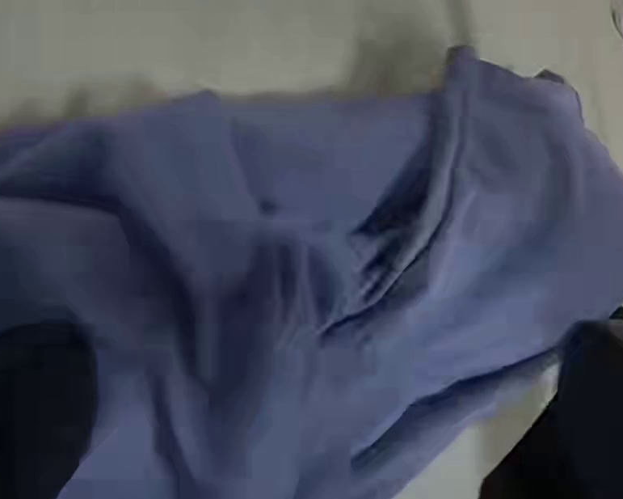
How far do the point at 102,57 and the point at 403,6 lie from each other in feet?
0.563

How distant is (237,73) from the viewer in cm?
16.7

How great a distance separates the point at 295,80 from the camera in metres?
0.182

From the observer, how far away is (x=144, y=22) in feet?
0.477

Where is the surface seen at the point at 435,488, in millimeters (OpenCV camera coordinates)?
(59, 124, 214)

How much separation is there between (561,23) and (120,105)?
433 millimetres

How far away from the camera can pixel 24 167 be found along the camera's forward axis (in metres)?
0.115

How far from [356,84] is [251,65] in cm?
5.6

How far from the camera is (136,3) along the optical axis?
143 mm

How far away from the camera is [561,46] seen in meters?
0.367

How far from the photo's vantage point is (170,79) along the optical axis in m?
0.151

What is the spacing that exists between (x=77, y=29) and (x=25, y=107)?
33mm

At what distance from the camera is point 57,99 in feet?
0.421

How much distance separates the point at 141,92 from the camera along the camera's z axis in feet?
0.476

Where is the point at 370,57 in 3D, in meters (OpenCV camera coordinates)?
(0.029, -0.093, 0.210)

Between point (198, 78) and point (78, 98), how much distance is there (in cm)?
4.5

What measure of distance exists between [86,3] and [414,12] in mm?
182

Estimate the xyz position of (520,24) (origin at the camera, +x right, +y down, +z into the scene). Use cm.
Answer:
(17.3, -17.4, 31.6)
